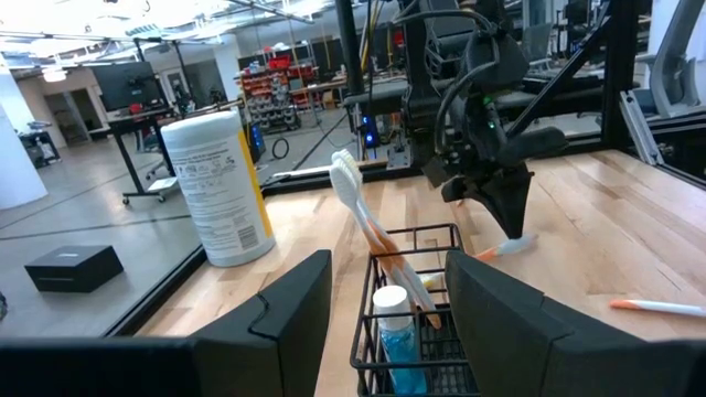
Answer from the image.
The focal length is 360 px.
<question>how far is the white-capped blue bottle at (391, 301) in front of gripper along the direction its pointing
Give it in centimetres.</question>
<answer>10.3 cm</answer>
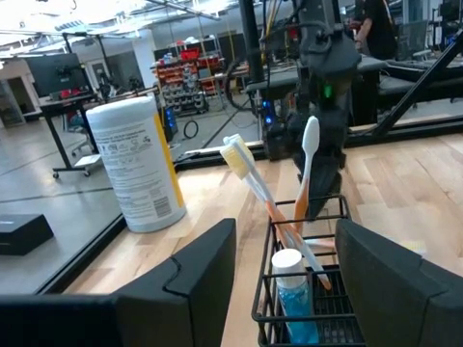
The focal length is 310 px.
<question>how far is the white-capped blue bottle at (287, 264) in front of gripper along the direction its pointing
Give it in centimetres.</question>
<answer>10.2 cm</answer>
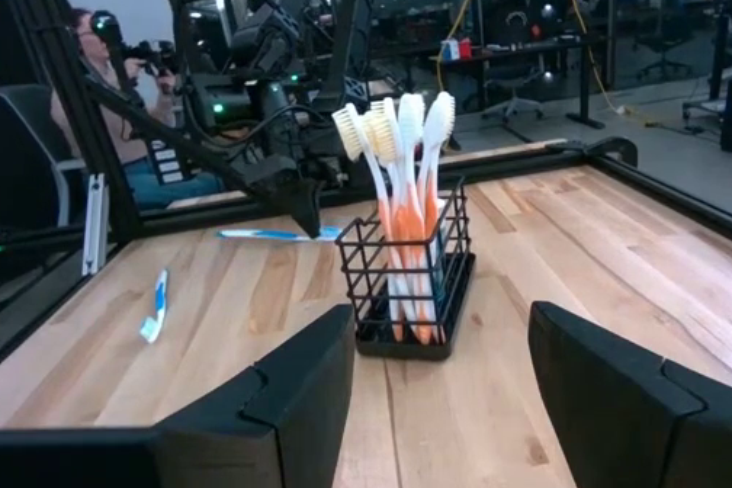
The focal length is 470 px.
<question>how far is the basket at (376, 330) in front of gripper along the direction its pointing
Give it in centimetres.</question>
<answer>24.3 cm</answer>
